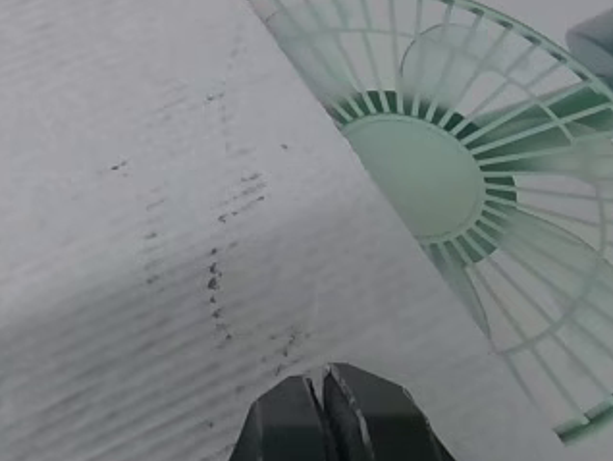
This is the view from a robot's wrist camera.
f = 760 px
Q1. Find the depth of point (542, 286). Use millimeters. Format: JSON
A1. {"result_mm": 131}

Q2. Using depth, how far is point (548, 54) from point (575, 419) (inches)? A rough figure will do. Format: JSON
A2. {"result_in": 3}

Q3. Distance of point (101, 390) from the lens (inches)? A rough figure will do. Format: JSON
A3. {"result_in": 4}

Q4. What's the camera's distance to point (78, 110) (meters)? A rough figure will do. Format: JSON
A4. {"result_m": 0.13}

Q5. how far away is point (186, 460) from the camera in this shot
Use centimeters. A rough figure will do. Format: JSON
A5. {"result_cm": 10}

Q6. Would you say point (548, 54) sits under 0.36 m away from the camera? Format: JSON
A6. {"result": true}

